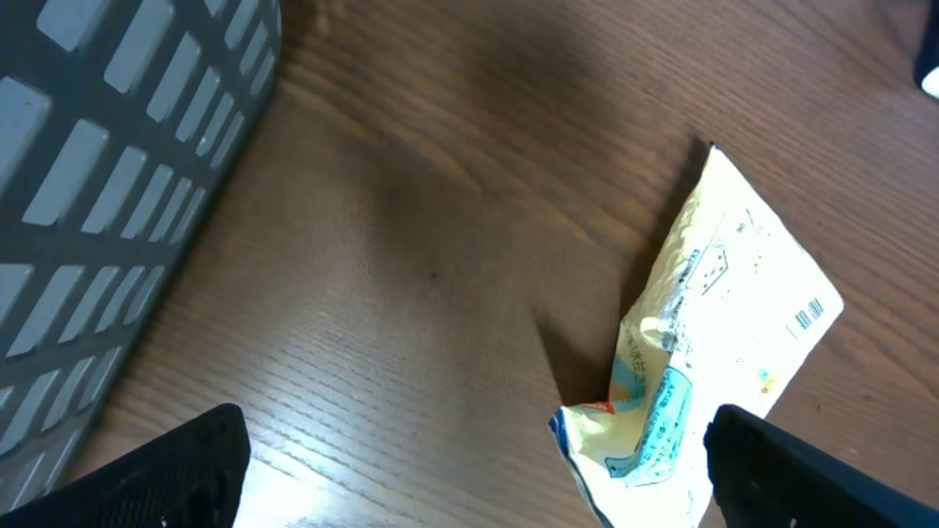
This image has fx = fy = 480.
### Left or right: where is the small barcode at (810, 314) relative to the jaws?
right

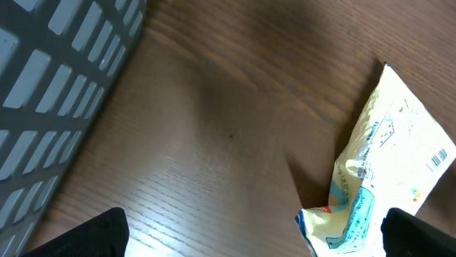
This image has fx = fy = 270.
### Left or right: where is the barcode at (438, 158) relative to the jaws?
right

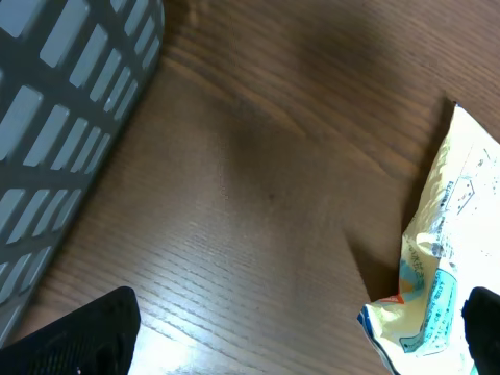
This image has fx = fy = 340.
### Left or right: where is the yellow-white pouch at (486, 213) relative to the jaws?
right

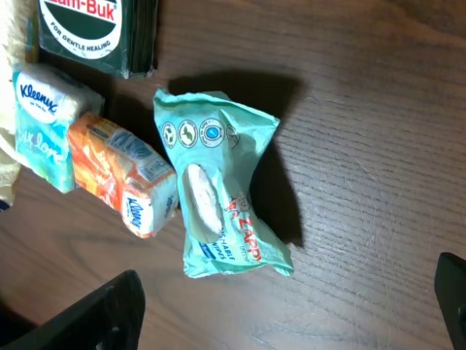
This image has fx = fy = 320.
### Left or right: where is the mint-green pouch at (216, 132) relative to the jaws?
left

